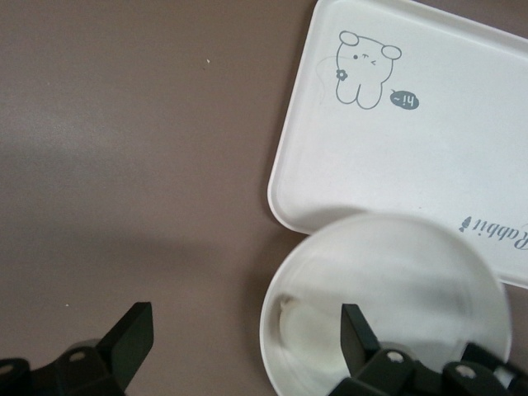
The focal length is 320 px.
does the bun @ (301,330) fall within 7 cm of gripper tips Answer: No
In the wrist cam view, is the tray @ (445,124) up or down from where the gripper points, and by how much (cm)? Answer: The TCP, moving up or down in the tool frame to center on the tray @ (445,124), needs to go 12.2 cm up.
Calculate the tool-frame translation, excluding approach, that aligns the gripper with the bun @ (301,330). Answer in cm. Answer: The sideways and vertical offset from the gripper's axis to the bun @ (301,330) is 4.1 cm right and 6.0 cm down.
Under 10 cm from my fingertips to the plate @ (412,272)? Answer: No
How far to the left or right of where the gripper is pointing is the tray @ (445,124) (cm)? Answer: Relative to the jaws, the side-to-side position of the tray @ (445,124) is 17.8 cm right.
